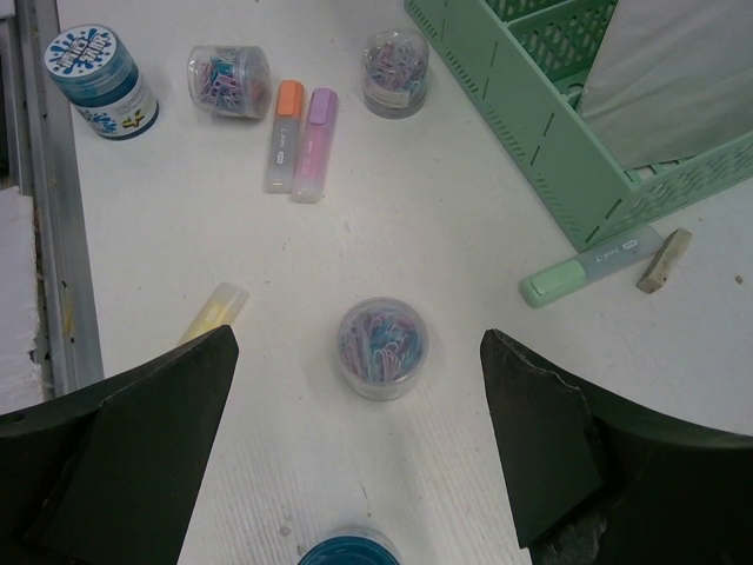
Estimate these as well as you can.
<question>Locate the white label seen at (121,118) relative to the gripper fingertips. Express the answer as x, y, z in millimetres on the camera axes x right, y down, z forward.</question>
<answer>(-219, -168, 254)</answer>
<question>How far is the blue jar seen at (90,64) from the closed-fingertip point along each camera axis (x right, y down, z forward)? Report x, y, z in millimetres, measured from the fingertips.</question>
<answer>(-225, -198, 217)</answer>
